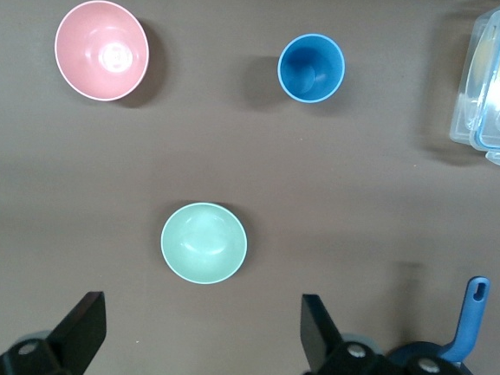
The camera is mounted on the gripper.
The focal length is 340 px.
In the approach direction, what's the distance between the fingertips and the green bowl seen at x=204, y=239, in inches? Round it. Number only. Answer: 16
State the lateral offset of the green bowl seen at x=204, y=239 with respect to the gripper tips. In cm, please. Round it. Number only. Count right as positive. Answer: -3
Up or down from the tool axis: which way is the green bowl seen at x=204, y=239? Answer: down
